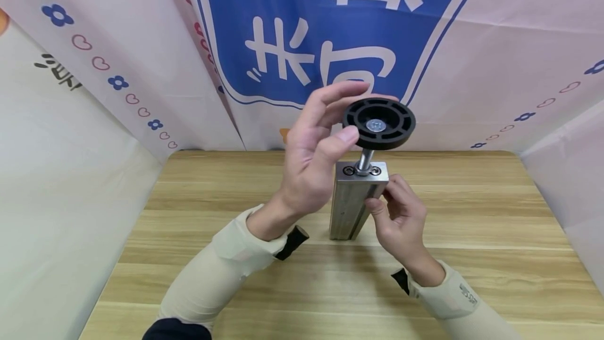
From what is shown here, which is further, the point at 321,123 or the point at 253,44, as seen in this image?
the point at 253,44

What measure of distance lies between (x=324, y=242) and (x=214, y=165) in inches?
15.62

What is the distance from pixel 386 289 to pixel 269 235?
0.36 metres

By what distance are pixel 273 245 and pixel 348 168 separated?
0.413ft

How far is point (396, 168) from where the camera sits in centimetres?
62.8

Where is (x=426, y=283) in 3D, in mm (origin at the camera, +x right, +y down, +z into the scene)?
(160, 172, 311)

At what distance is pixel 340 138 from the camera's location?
0.563ft

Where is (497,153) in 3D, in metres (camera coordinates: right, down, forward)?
(0.526, -0.051, 0.635)

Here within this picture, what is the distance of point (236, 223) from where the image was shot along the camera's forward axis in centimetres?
23.8

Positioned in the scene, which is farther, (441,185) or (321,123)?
(441,185)

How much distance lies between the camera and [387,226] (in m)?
0.29

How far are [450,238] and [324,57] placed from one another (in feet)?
1.62

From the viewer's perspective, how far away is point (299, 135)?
0.19 meters

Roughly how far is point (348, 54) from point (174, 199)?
56.2 centimetres

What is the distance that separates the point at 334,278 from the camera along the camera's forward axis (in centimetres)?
47.8

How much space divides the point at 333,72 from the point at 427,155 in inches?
16.18

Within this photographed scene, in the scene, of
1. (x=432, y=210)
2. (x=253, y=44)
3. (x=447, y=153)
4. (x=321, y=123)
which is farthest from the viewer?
(x=447, y=153)

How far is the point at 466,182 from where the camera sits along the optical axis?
1.957 ft

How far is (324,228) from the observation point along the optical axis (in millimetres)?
551

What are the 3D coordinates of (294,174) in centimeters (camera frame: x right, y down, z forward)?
(-1.2, 0.4, 19.4)

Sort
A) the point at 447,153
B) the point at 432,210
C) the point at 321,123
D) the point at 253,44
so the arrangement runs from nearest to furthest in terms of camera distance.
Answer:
the point at 321,123, the point at 253,44, the point at 432,210, the point at 447,153

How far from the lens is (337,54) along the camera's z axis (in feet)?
1.19

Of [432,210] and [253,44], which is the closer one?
[253,44]
